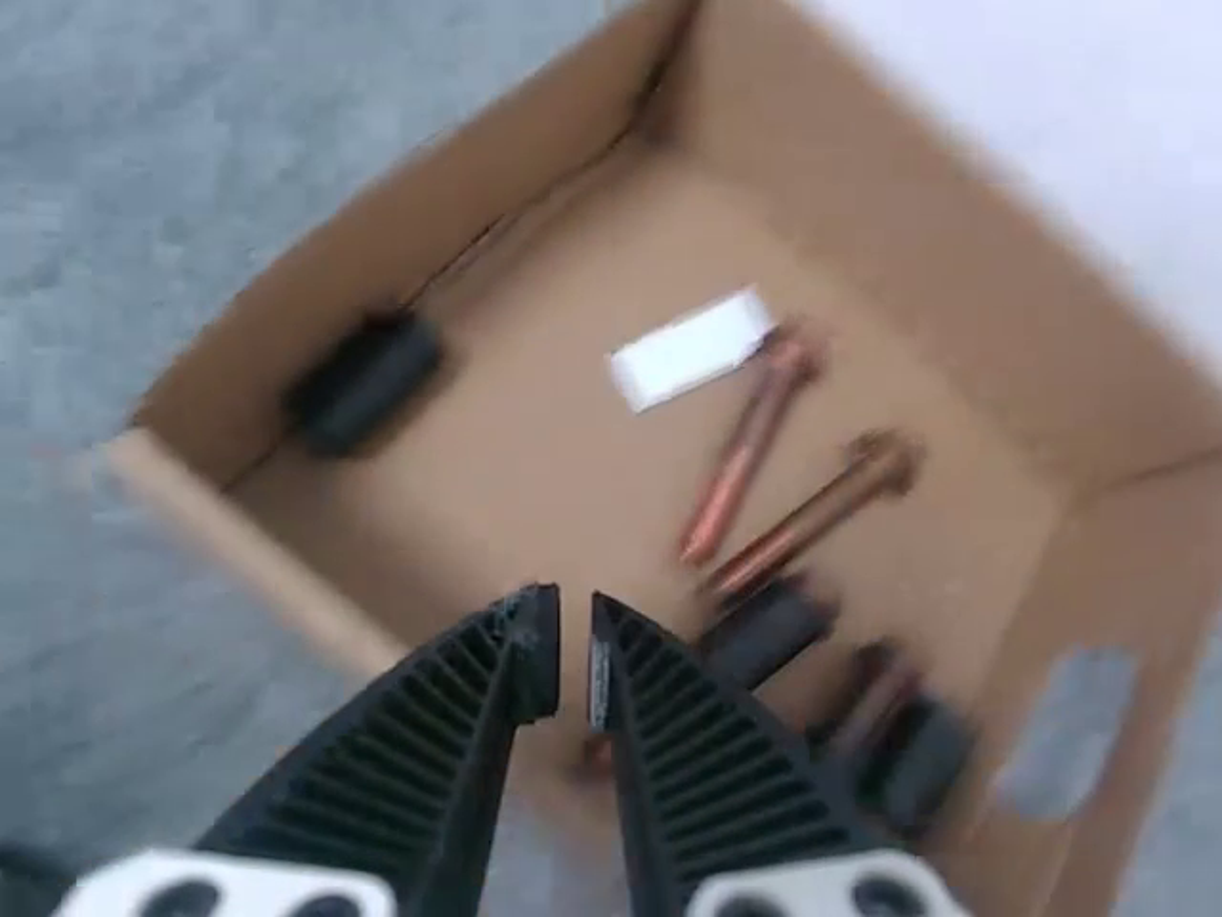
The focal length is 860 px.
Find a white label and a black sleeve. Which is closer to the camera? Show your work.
White label: pixel (692, 348), depth: about 24.2 cm
Black sleeve: pixel (363, 379), depth: about 19.3 cm
Depths: 19.3 < 24.2
Closer: black sleeve
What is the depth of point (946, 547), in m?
0.26
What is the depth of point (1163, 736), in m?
0.18
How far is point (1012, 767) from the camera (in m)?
0.21
